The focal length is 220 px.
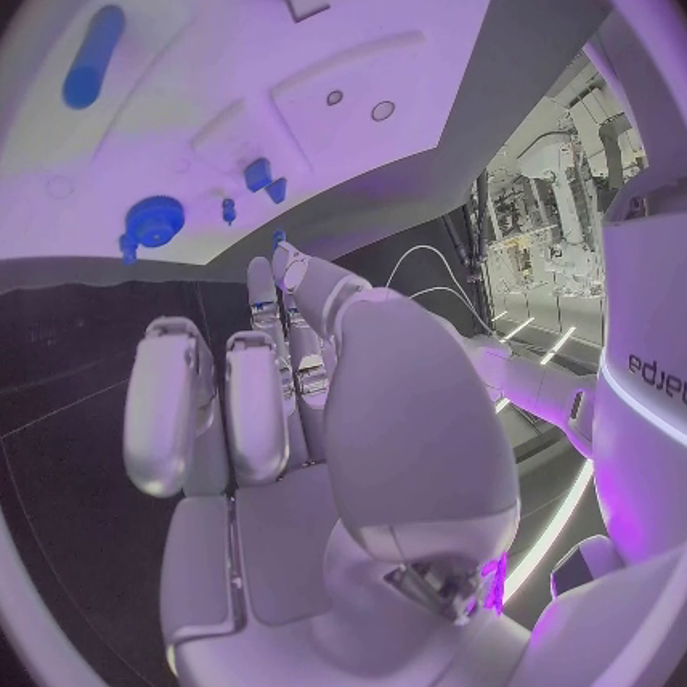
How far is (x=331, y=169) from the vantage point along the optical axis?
0.718 ft

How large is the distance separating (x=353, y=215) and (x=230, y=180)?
0.920ft

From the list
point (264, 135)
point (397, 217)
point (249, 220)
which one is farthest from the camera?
point (397, 217)

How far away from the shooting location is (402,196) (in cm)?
37.7

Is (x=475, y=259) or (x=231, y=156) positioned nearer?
(x=231, y=156)

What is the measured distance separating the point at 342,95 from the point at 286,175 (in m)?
0.097

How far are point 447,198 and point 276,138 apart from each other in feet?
1.532

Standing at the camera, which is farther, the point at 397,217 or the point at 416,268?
the point at 416,268

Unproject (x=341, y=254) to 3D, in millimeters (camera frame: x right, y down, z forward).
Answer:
(-8, -235, 691)

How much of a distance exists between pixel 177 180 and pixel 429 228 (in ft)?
2.291

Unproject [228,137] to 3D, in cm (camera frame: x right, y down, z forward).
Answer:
(-8.8, -12.4, 12.2)

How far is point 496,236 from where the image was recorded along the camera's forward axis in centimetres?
254.4

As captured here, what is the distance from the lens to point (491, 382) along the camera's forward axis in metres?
0.401

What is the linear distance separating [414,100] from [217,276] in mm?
453

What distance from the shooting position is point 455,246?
0.646m

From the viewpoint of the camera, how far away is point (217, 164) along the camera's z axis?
0.467ft

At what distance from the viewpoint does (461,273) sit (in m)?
0.658

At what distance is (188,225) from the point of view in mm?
202

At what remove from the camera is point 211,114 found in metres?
0.097

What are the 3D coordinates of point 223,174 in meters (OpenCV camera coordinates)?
(-0.110, -0.123, 0.157)

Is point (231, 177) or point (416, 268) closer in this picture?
point (231, 177)

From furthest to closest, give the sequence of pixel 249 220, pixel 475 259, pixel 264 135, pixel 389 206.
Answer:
pixel 475 259 → pixel 389 206 → pixel 249 220 → pixel 264 135

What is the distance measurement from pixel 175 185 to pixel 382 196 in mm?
323
